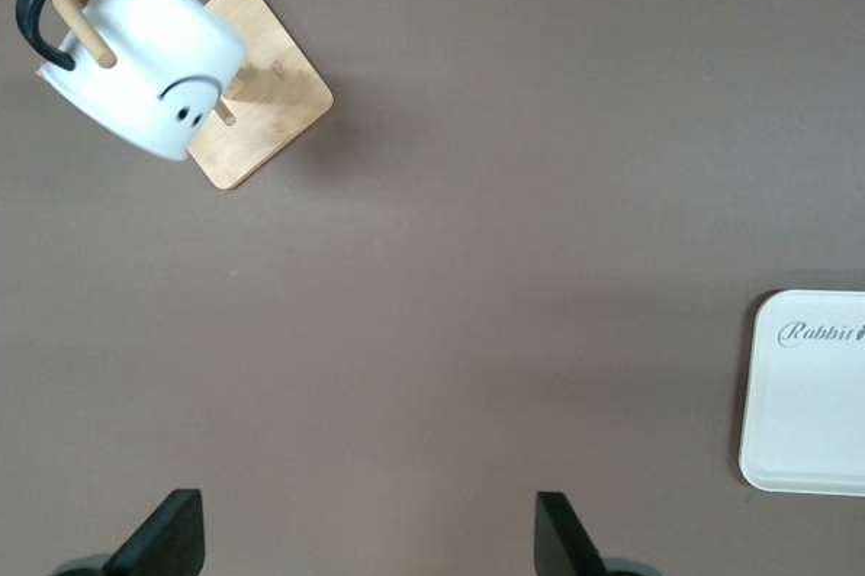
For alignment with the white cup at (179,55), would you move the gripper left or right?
left
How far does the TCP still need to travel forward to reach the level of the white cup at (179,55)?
about 0.178 metres
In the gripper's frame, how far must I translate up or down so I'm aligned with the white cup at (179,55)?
0.195 metres up
